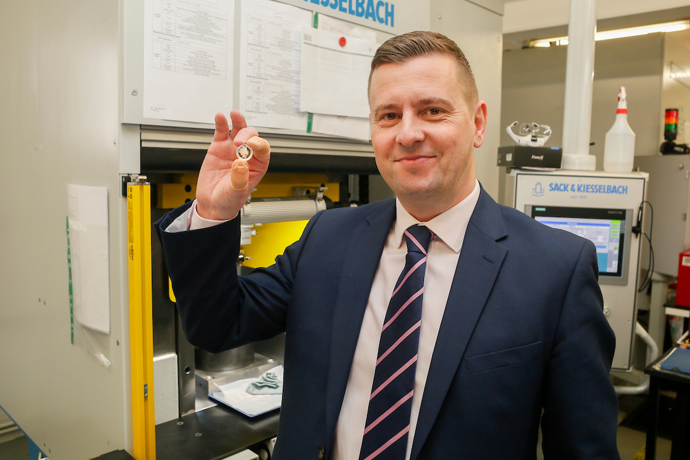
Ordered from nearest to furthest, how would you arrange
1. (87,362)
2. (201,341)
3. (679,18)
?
1. (201,341)
2. (87,362)
3. (679,18)

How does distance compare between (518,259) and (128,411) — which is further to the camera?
(128,411)

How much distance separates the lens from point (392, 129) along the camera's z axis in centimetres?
92

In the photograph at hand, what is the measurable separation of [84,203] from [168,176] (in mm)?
362

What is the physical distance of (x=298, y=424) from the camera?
0.97 metres

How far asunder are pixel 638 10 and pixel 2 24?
11.2 feet

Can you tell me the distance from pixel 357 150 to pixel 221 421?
3.03ft

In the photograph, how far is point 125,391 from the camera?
1.10 metres

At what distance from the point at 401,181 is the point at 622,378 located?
346cm

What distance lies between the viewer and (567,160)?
257cm

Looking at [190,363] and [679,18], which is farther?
[679,18]

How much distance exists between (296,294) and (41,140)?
86 cm

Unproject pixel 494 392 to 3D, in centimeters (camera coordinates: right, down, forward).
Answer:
(25, 27, 81)

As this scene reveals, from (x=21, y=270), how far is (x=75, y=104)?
2.14 feet

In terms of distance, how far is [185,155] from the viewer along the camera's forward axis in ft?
3.84

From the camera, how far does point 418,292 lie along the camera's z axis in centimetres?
89

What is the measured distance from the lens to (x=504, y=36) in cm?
383

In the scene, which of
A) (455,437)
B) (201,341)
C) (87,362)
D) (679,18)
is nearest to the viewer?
(455,437)

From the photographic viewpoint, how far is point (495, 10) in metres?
2.13

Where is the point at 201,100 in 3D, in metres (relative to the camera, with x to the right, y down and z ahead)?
(-0.33, -0.30, 1.16)

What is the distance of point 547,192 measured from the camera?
2444 mm

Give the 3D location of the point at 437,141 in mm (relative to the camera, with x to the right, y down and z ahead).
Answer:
(164, -157, 883)

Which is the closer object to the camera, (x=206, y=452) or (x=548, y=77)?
(x=206, y=452)
